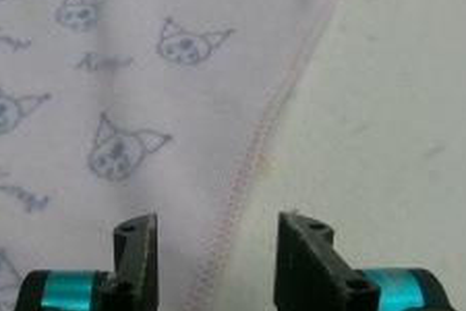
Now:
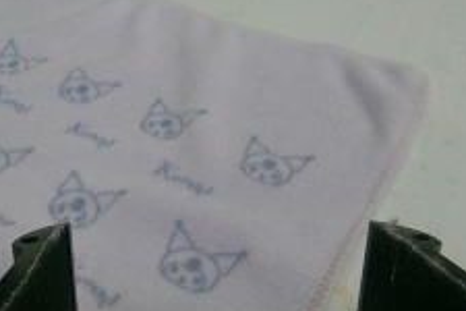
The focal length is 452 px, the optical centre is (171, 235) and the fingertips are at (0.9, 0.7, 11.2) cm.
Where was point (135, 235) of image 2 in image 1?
[61, 134]
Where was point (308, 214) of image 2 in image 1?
[229, 89]
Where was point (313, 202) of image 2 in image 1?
[233, 76]
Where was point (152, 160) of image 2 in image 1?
[72, 54]
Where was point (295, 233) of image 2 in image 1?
[216, 109]
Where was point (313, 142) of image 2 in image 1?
[232, 15]
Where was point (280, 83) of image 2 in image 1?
out of view
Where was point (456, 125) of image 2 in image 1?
out of view
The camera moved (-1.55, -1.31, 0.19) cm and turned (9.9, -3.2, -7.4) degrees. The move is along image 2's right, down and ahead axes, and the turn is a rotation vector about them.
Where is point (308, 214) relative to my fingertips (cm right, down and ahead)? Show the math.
In image 1: (229, 89)
Lens distortion: small
Without the rotation = (229, 89) rotated by (-9.9, 3.2, 7.4) degrees = (265, 180)
Shift in x = 265 - 308 = -43 px
Pixels from centre = 265 - 171 = 94 px
Depth = (focal length * move right - pixels from centre * move ahead) / shift = (452 * (-1.55) - 94 * 0.19) / (-43) = (-700.6 - 17.86) / (-43) = -718.46 / (-43) = 16.7 cm
Right of the camera = (x - centre x) * depth / focal length = (308 - 171) * 16.7 / 452 = 5.1 cm
Down from the camera = (y - centre y) * depth / focal length = (214 - 235) * 16.7 / 452 = -0.8 cm
From the fingertips = (right, down, depth) - fingertips = (5.1, -0.8, 16.7) - (0.9, 0.7, 11.2) = (4.2, -1.5, 5.5) cm
Between the fingers? no
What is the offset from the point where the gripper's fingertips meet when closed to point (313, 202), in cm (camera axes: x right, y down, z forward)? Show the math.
In image 1: (233, 76)
Lens distortion: small
Without the rotation = (233, 76) rotated by (-9.9, 3.2, 7.4) degrees = (270, 169)
Shift in x = 270 - 313 = -43 px
Pixels from centre = 270 - 171 = 99 px
Depth = (focal length * move right - pixels from centre * move ahead) / shift = (452 * (-1.55) - 99 * 0.19) / (-43) = (-700.6 - 18.81) / (-43) = -719.41 / (-43) = 16.7 cm
Right of the camera = (x - centre x) * depth / focal length = (313 - 171) * 16.7 / 452 = 5.2 cm
Down from the camera = (y - centre y) * depth / focal length = (202 - 235) * 16.7 / 452 = -1.2 cm
From the fingertips = (right, down, depth) - fingertips = (5.2, -1.2, 16.7) - (0.9, 0.7, 11.2) = (4.3, -1.9, 5.5) cm
Between the fingers? no
